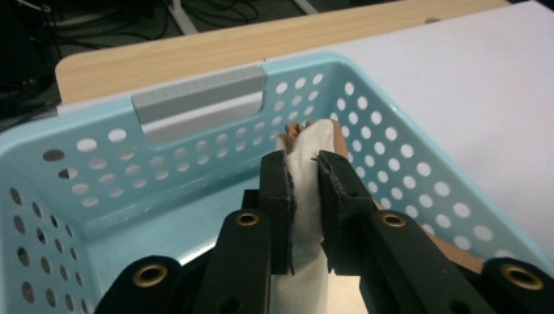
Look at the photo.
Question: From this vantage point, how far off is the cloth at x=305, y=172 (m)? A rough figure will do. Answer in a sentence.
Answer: From the lens, the cloth at x=305, y=172 is about 0.10 meters away.

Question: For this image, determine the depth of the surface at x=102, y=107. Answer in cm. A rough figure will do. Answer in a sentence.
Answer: The z-distance from the camera to the surface at x=102, y=107 is 15 centimeters.

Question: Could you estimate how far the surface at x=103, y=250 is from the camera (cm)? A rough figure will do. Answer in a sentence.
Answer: The surface at x=103, y=250 has a depth from the camera of 19 centimeters.

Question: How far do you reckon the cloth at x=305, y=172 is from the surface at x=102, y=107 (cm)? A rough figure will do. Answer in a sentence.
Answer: From the cloth at x=305, y=172 to the surface at x=102, y=107 it is 12 centimeters.

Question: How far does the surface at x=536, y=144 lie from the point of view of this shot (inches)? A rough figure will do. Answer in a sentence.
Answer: Seen from the camera, the surface at x=536, y=144 lies at a depth of 12 inches.

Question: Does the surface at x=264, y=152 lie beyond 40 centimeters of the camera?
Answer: No

